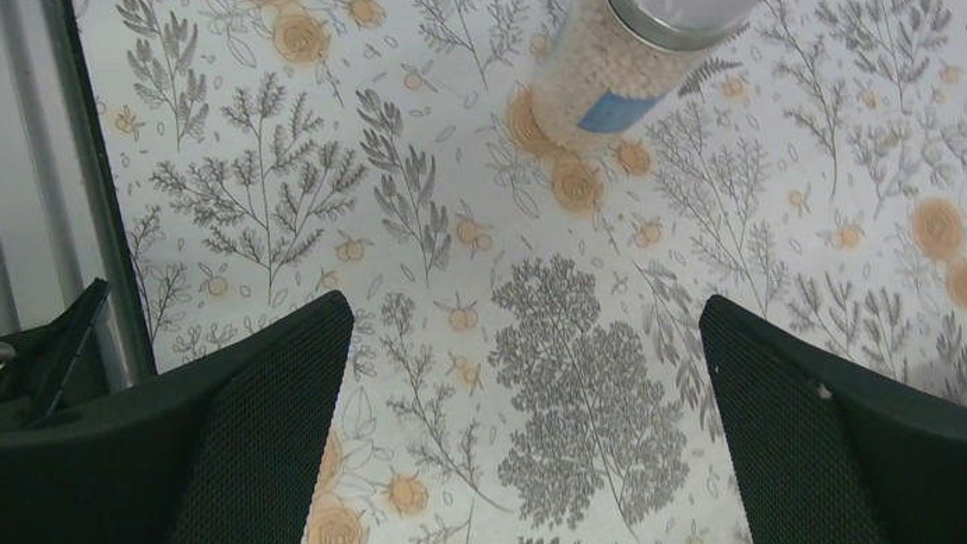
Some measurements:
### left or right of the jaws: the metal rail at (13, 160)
left

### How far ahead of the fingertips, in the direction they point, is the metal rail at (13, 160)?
~13.4 centimeters

